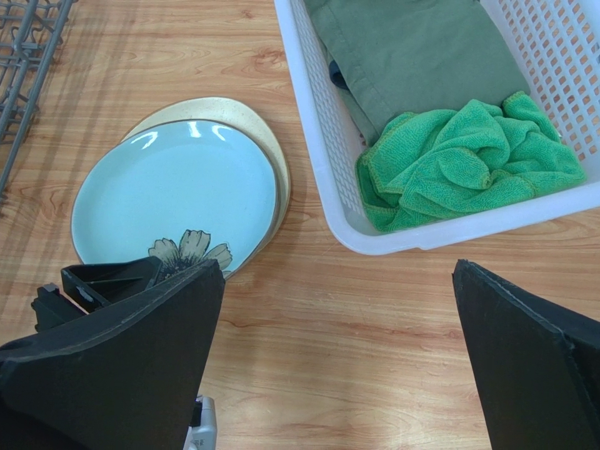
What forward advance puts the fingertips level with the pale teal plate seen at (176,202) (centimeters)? ~19.7 centimeters
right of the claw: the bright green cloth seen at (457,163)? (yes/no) yes
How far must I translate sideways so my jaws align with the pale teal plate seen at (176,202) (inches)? 6.6 inches to the left
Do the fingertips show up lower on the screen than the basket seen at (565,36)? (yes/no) yes
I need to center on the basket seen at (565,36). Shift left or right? right
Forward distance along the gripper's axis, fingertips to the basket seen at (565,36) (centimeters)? ~28.0 centimeters
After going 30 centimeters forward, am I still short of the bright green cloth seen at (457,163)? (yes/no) no
